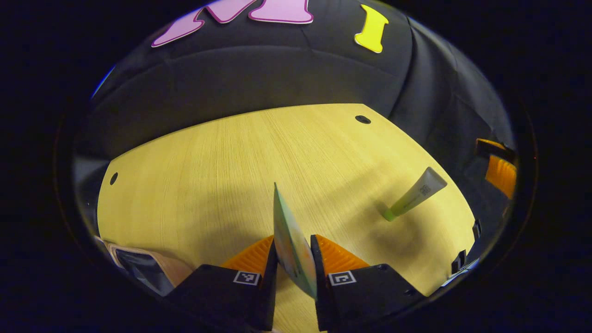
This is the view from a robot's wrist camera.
Prompt: What's the depth of the point at [319, 243] in this frame?
Response: About 12.0 cm.

Prompt: Tell me how far into the scene the point at [182, 91] sits, measured from the camera.
Response: About 22.3 cm from the camera.

Prompt: What distance separates the point at [239, 260] from the camera?
Response: Looks like 8.6 cm.

Prompt: How far does the point at [196, 232] lie from the point of view of this shot?
Response: Its depth is about 16.2 cm.

Prompt: In three-dimensional space, how far apart are the point at [182, 91] and the point at [328, 262]?
Response: About 42.7 cm apart.

Prompt: Can you tell if the point at [328, 262] is more than 15 cm away from the camera?
Response: No.

Prompt: What's the camera depth reading for the point at [396, 213]?
Response: Looks like 18.8 cm.

